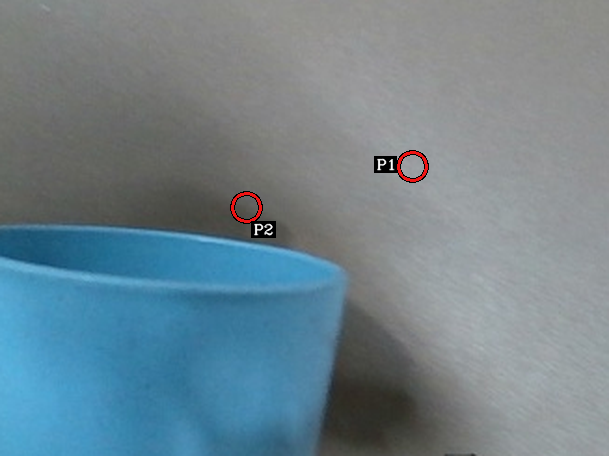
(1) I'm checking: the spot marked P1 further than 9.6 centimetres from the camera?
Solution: Yes
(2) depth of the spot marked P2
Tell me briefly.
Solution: I'd estimate 17.4 centimetres.
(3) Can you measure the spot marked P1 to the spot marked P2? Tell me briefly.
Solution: About 4.1 centimetres apart.
